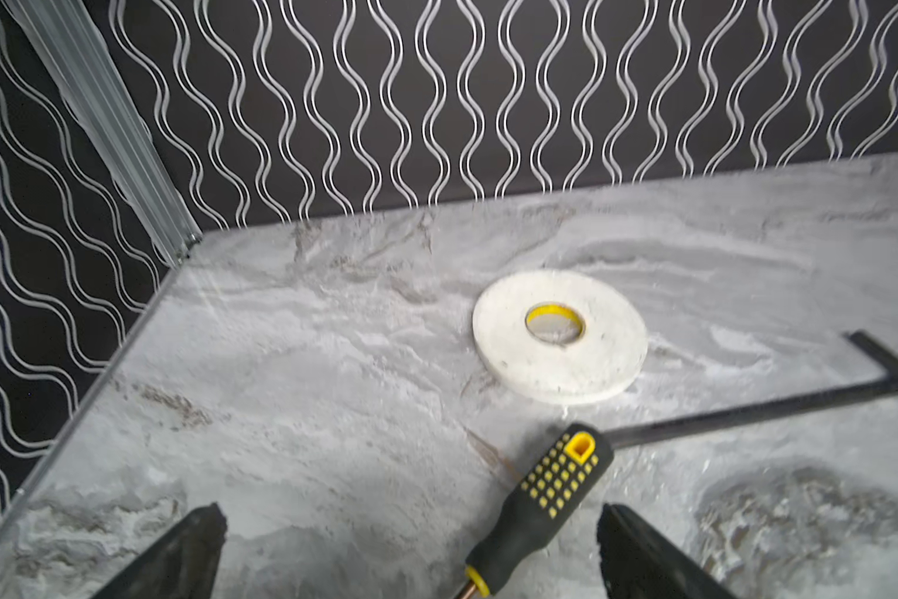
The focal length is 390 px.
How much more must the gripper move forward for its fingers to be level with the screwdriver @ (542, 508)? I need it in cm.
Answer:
6.2 centimetres
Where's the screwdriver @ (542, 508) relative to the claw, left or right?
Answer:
Right
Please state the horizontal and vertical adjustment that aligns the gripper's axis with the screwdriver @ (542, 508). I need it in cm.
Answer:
6.2 centimetres right, then 7.2 centimetres down
